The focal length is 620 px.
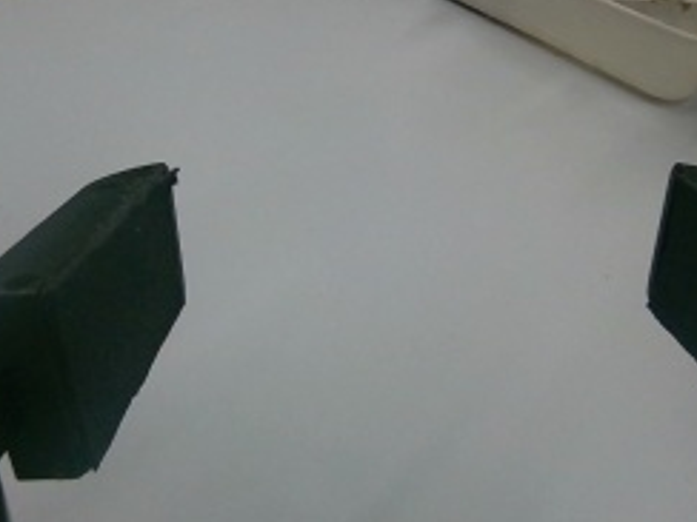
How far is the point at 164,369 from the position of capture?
0.230 meters

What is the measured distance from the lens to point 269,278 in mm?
264

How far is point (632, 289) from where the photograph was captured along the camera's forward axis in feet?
0.916

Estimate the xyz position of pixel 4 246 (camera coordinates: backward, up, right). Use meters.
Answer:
(-0.262, 0.006, -0.141)

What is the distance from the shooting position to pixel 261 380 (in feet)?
0.757

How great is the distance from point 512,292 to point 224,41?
0.248m

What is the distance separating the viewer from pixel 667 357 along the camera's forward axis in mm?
255

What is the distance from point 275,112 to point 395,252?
119mm

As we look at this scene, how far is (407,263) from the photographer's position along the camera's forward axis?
0.909 ft

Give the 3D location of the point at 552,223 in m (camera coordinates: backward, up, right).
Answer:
(-0.305, 0.019, 0.102)

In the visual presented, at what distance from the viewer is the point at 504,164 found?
33.5 centimetres

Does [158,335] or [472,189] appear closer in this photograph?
[158,335]

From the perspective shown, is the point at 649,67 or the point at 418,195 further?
the point at 649,67

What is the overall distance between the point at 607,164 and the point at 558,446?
7.33 inches

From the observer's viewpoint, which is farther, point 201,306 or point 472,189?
point 472,189

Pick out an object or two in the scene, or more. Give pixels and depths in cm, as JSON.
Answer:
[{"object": "tray", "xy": [632, 24], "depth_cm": 37.1}]

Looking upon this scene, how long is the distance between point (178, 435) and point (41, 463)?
14.2 cm

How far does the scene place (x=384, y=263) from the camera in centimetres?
27.6
